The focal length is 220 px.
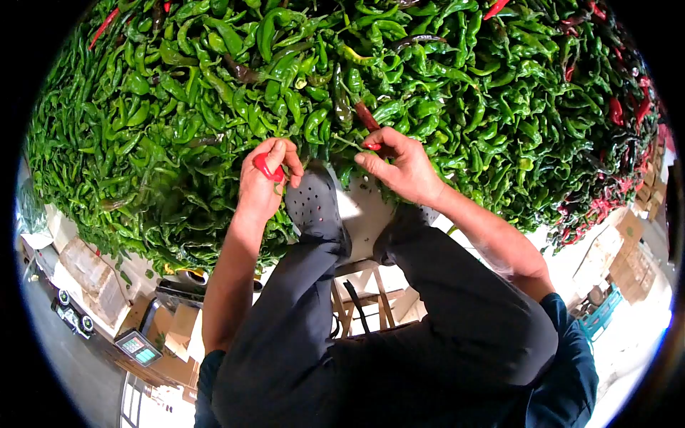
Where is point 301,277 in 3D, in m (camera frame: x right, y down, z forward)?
(-0.067, 0.086, 0.297)

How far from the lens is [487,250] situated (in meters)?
0.291

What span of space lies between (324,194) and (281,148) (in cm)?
19.0

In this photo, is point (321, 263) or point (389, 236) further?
point (389, 236)

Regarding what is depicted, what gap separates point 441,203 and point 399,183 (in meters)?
0.068

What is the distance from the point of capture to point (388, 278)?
0.793m

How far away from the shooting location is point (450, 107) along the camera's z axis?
0.396m

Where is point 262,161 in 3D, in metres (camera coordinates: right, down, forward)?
(-0.115, -0.073, 0.269)

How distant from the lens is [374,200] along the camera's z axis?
527 millimetres

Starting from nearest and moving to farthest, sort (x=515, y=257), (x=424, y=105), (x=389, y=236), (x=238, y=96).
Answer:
(x=515, y=257), (x=238, y=96), (x=424, y=105), (x=389, y=236)

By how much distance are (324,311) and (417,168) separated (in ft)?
0.750

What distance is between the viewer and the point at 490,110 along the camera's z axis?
34.5 cm

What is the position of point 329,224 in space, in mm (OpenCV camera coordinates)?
(-42, 17, 472)

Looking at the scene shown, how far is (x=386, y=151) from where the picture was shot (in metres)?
0.337

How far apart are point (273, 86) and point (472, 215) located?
35.5 centimetres

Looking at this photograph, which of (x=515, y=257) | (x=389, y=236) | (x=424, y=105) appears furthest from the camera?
(x=389, y=236)

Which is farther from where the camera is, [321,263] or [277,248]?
[277,248]

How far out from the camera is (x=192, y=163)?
1.165 ft

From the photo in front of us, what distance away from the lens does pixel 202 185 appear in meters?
0.398

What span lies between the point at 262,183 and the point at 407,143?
0.649ft

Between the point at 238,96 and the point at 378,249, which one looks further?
the point at 378,249

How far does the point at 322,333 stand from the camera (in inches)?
9.41

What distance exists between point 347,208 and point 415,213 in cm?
16.1
